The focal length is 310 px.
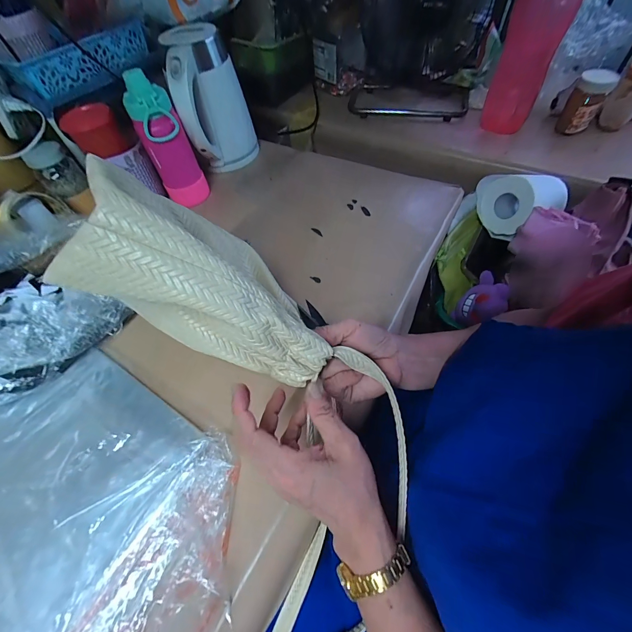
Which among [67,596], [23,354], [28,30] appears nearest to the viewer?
[67,596]

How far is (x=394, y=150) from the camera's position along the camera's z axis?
0.756 metres

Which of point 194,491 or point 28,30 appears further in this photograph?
point 28,30

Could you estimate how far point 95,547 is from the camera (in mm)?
309

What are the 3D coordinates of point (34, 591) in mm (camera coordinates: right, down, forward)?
(-264, 259, 294)

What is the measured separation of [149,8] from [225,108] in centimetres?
22.5

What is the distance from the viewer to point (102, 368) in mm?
424

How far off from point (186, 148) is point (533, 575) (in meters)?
0.680

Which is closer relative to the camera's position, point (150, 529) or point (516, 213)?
point (150, 529)

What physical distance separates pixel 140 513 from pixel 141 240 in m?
0.278

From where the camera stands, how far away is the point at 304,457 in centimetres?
23.7

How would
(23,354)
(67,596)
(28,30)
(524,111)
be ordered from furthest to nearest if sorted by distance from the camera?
(524,111) → (28,30) → (23,354) → (67,596)

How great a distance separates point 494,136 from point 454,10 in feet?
1.037

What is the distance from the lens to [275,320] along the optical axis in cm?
25.0

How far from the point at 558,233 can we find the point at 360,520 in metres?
0.514

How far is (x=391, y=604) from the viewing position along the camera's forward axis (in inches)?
8.64

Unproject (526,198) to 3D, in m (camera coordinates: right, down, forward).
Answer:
(0.390, -0.217, 0.579)

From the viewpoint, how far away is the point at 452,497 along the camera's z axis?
0.751 ft

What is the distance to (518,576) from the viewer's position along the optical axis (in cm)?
16.4

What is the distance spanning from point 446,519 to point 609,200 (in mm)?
610

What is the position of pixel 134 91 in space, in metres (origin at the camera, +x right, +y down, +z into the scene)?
(-0.269, -0.332, 0.463)

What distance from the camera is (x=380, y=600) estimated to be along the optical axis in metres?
0.223

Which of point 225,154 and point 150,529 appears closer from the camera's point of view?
point 150,529
